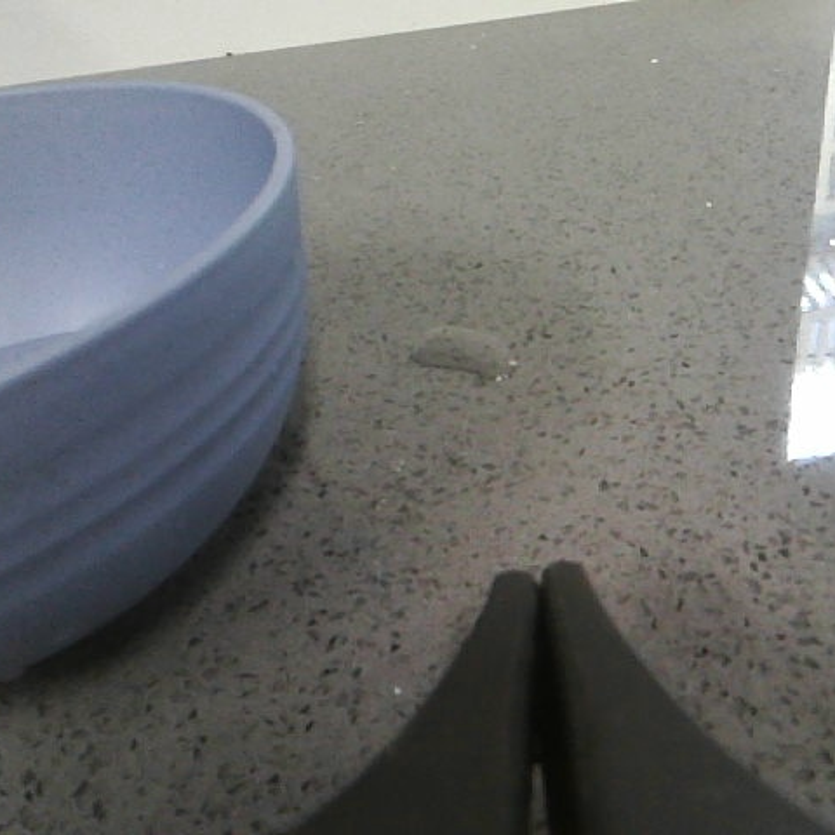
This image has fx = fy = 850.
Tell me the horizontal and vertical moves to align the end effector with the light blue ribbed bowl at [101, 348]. 55 mm to the left, then 40 mm up
